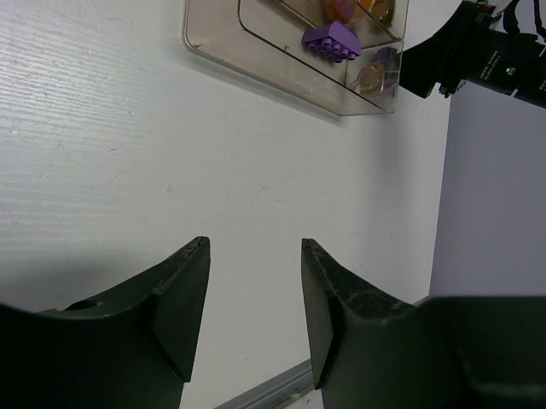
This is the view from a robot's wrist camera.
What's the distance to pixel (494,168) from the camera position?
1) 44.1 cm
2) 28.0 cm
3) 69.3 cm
3)
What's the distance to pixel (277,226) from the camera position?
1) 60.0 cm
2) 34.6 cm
2)
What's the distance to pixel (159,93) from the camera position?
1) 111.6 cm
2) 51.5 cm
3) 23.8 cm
3)
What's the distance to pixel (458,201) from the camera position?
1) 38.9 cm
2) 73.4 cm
2)
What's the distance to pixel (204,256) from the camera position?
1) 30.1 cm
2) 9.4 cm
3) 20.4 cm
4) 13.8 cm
4)
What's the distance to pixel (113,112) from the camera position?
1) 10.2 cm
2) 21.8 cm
2)
